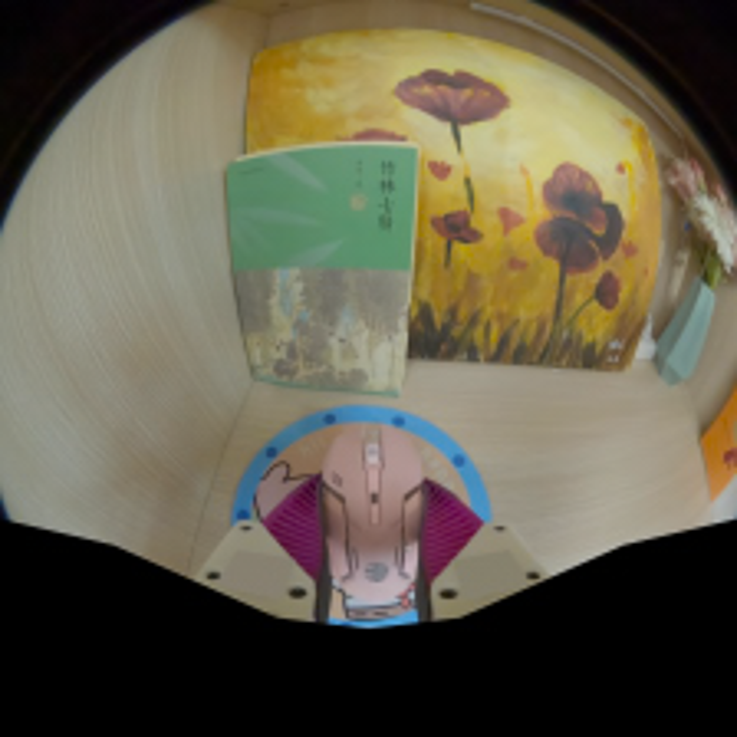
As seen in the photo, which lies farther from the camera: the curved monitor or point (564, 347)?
No curved monitor in view, so I can't say.
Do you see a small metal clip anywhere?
No
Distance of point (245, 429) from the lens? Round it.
I'd say 27cm.
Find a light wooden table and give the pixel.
(133, 330)
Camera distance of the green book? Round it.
Estimated at 22cm.
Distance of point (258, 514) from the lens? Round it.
It's about 21cm away.
